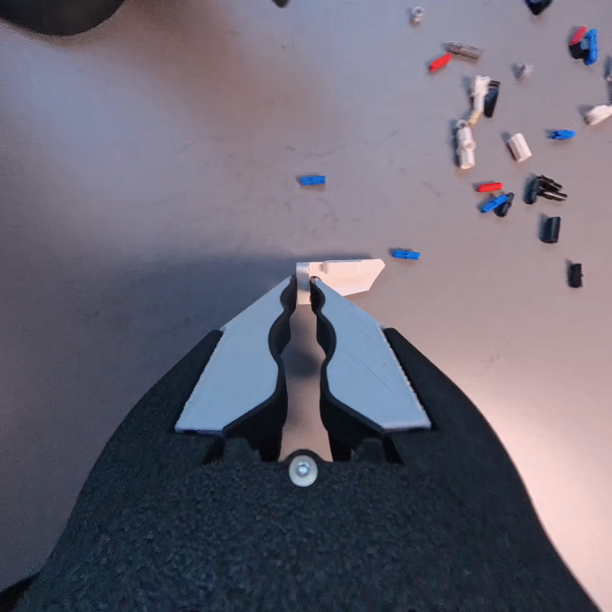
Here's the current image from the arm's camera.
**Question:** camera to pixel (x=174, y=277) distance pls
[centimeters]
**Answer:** 16 cm, roughly.

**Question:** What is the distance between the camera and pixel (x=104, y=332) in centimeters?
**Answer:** 15 cm from the camera.

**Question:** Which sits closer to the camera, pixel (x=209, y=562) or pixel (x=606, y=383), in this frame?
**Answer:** That would be pixel (x=209, y=562).

